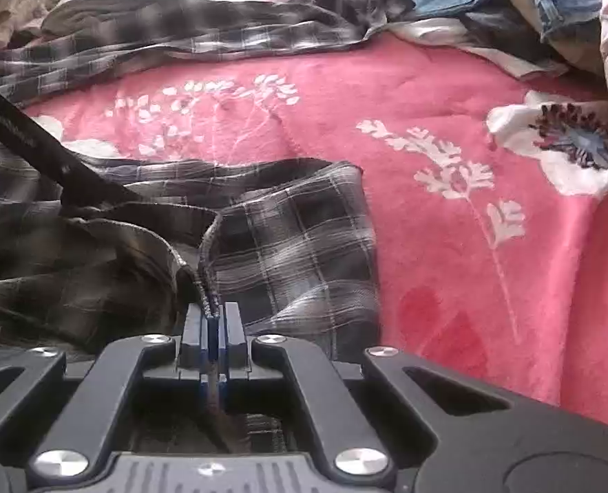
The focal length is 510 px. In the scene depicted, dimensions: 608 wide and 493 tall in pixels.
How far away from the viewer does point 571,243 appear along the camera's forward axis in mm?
331

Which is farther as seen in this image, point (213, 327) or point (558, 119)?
point (558, 119)

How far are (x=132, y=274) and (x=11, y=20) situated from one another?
21.70 inches

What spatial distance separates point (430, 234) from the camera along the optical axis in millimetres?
338

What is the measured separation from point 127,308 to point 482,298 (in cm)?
21.0

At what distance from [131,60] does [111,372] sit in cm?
51.9

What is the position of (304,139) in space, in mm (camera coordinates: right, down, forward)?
(1, -86, 414)

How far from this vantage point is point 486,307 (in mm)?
291

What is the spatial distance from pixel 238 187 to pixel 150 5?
16.49 inches

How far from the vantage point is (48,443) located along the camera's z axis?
5.5cm

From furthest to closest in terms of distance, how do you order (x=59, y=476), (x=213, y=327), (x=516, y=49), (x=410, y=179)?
1. (x=516, y=49)
2. (x=410, y=179)
3. (x=213, y=327)
4. (x=59, y=476)

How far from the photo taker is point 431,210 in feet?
1.17

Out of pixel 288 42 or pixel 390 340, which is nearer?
pixel 390 340

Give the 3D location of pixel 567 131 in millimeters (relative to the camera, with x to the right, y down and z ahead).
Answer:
(261, -102, 447)

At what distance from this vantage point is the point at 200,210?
331 millimetres

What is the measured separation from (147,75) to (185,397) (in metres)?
0.50

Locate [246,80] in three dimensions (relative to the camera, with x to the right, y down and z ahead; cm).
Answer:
(-5.5, -16.5, 49.2)

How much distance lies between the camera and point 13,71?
50.9 cm

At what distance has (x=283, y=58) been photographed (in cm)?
53.5

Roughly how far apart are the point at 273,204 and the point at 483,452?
282 millimetres

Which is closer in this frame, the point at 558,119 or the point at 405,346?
the point at 405,346

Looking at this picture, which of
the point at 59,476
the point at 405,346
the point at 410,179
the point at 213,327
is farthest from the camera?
the point at 410,179

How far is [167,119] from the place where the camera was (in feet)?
1.45
